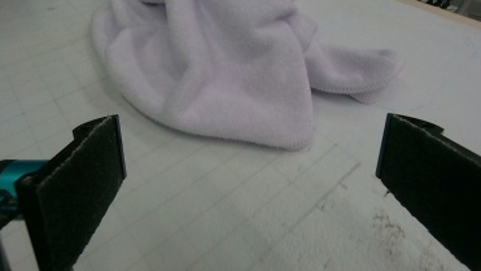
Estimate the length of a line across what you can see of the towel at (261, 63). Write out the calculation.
Real span ≈ 27.5 cm
Endpoints: (97, 16), (365, 93)
Span in pixels = √((365 − 97)² + (93 − 16)²) = 279 px
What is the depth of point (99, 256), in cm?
14.8
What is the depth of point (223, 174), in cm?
18.4
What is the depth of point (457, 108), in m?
0.230
